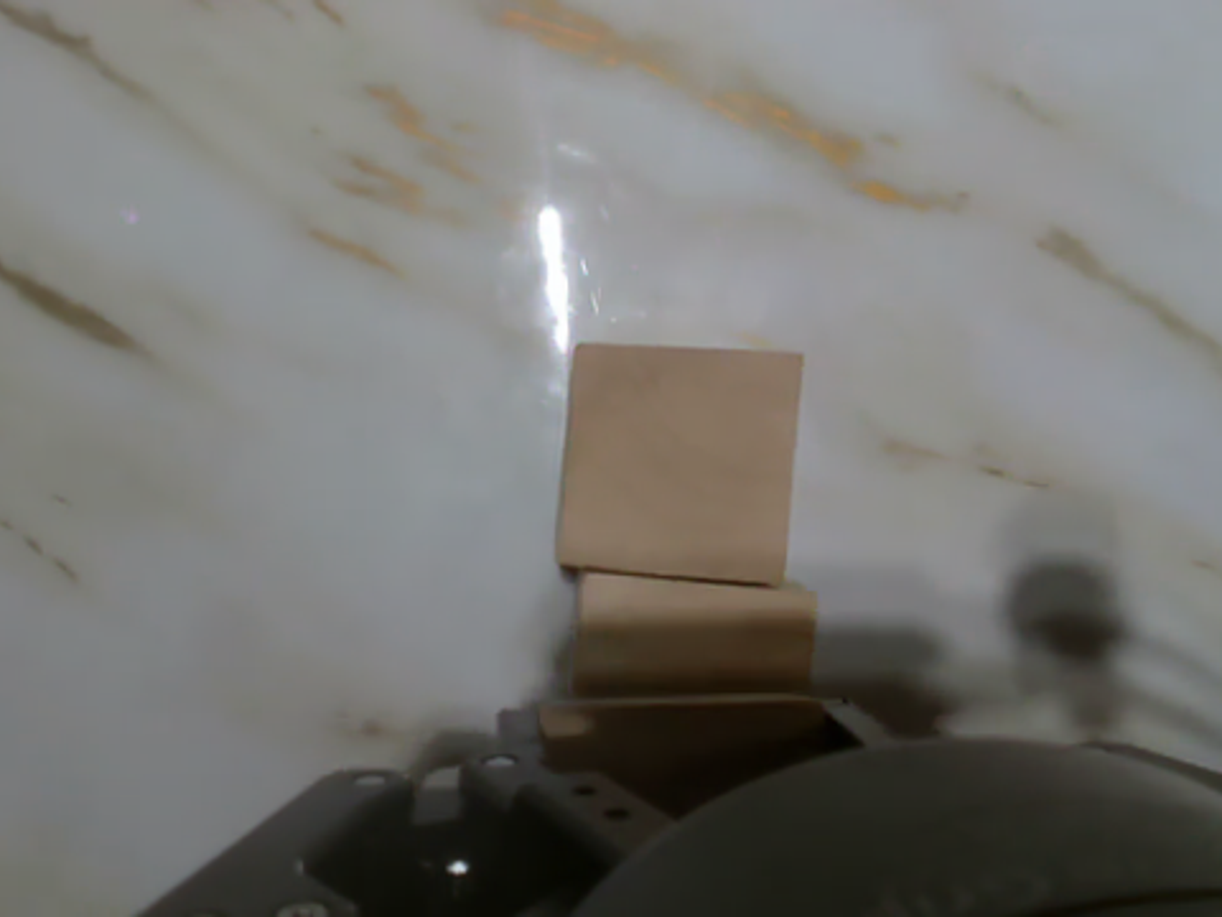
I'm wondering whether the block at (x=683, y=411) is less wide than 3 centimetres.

no

